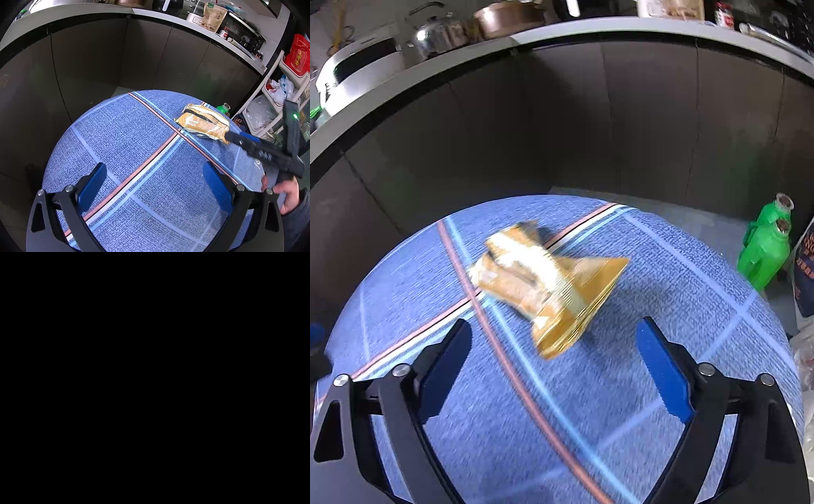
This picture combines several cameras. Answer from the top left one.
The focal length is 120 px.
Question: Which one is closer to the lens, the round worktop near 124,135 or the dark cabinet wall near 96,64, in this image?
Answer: the round worktop

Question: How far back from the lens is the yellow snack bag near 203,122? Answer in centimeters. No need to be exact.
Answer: approximately 24 centimeters

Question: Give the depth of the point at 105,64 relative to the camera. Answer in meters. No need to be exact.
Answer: approximately 0.60 meters

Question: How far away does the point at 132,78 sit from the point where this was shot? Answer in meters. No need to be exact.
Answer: approximately 0.98 meters

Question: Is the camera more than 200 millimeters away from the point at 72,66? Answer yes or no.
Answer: yes

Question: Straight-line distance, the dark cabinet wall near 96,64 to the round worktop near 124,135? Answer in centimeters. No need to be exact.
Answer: approximately 51 centimeters

